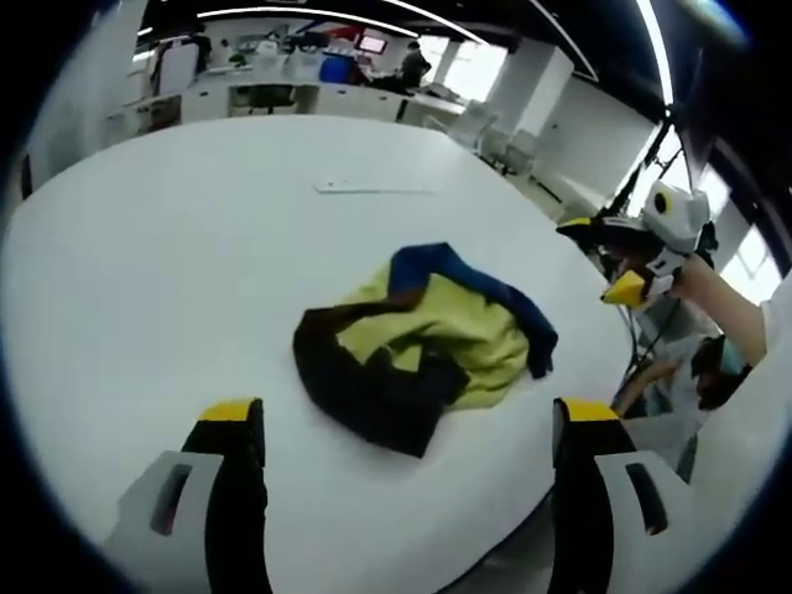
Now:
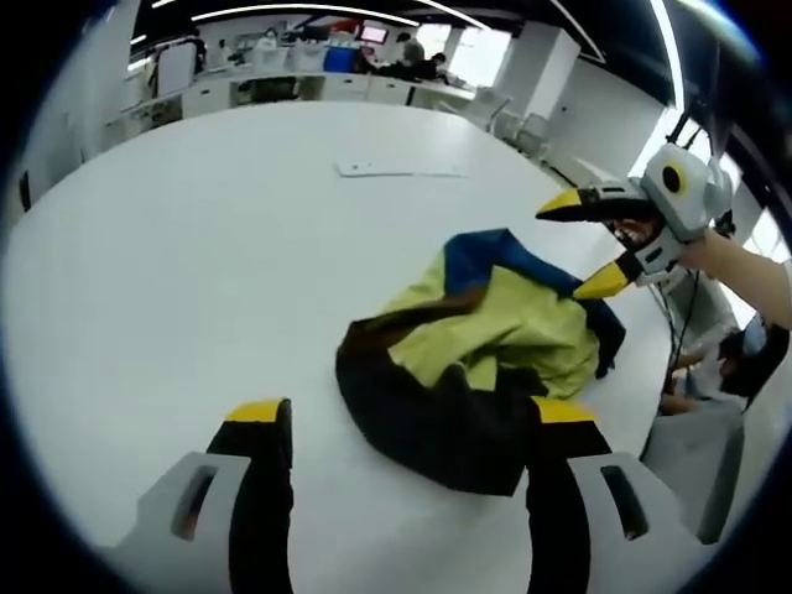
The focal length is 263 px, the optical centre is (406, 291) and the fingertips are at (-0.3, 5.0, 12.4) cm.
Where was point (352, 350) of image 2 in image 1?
[306, 332]
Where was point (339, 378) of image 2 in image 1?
[295, 353]
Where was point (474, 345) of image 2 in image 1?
[399, 334]
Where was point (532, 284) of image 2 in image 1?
[464, 289]
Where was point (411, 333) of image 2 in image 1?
[355, 323]
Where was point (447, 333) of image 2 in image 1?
[383, 324]
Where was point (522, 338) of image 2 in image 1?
[442, 331]
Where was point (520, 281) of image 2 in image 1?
[453, 287]
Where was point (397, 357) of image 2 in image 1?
[342, 340]
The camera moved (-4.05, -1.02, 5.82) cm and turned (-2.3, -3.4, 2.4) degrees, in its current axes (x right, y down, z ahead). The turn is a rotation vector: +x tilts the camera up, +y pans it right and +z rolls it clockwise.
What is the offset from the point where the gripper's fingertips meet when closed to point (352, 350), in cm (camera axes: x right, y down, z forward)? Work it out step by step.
Same point in image 1: (306, 332)
Lens distortion: too large to triangulate
Depth by eye ≈ 18.1 cm
Right of the camera ≈ -3.9 cm
Down from the camera ≈ 4.2 cm
From the fingertips = (right, down, depth) − fingertips = (-3.9, 4.2, 18.1) − (-0.3, 5.0, 12.4) = (-3.6, -0.8, 5.7) cm
Between the fingers? no
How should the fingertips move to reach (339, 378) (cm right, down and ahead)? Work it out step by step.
Same point in image 1: (295, 353)
Lens distortion: small
With the camera's turn undone = (295, 353) rotated by (2.3, 3.4, -2.4) degrees = (316, 345)
Disparity in y = 345 − 378 = -33 px
Pixels from centre = 345 − 291 = 54 px
Depth = (focal length × move down − pixels from centre × move ahead) / disparity = (263 × (-1.02) − 54 × 5.82) / (-33) = (-268.26 − 314.28) / (-33) = -582.54 / (-33) = 17.7 cm
Right of the camera ≈ -4.8 cm
Down from the camera ≈ 6.2 cm
From the fingertips = (right, down, depth) − fingertips = (-4.8, 6.2, 17.7) − (-0.3, 5.0, 12.4) = (-4.5, 1.2, 5.3) cm
Between the fingers? no
